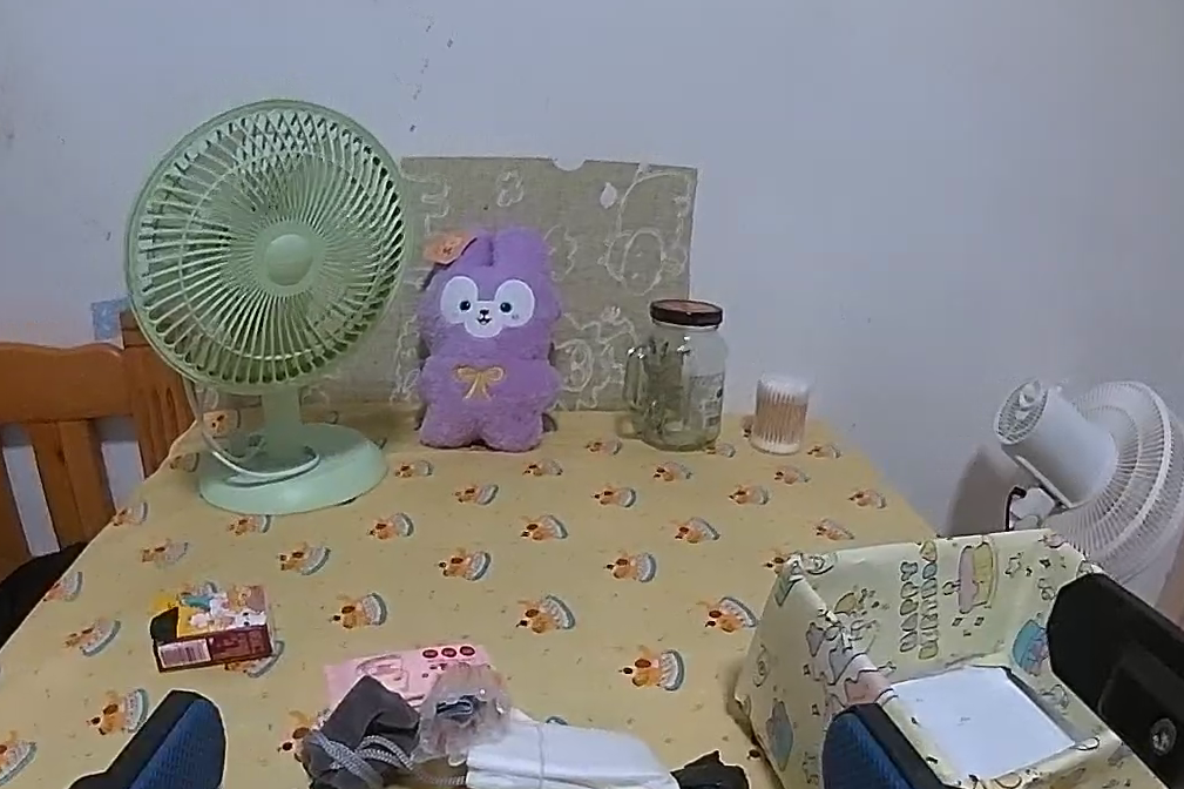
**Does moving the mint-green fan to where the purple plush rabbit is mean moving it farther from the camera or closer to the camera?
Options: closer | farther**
farther

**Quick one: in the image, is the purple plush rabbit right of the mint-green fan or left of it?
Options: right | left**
right

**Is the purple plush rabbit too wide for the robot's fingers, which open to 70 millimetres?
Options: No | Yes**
Yes

